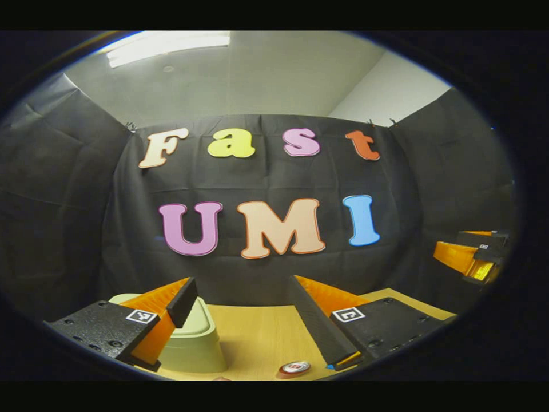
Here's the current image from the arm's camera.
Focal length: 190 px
Q1. The surface at <339, 306> — depth? [centimetres]
A1. 9.0

Q2. Compute the depth of the surface at <237, 133> in camera coordinates. [centimetres]
A2. 90.1

Q3. Tell me how far into the scene the surface at <242, 250> sits, measured from the camera. [centimetres]
A3. 70.5

Q4. Estimate the distance that separates the surface at <190, 230> and the surface at <339, 306>. [centimetres]
A4. 73.4

Q5. What depth does the camera see the surface at <112, 157> at? [centimetres]
A5. 67.9

